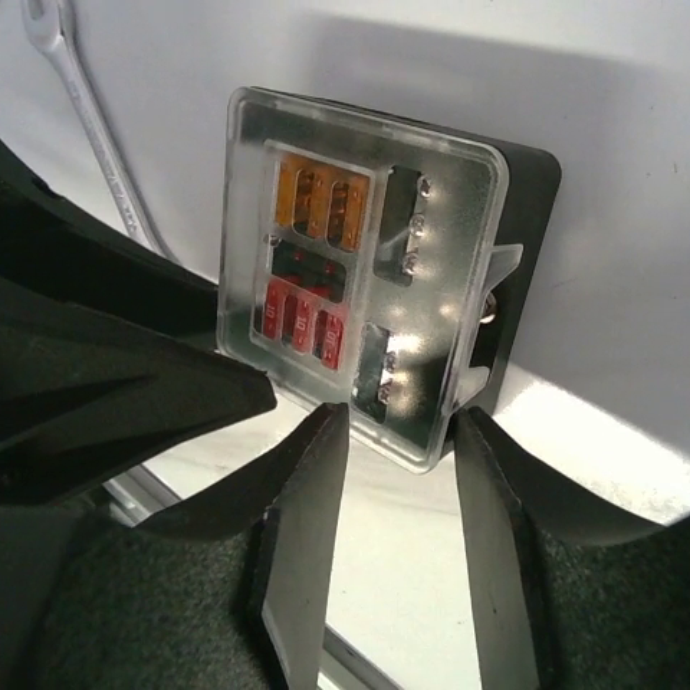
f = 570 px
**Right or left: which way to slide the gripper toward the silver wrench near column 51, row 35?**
left

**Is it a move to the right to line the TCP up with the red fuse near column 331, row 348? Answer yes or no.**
No

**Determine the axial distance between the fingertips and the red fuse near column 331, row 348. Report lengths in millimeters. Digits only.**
17

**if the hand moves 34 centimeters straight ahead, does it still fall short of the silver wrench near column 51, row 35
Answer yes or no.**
No

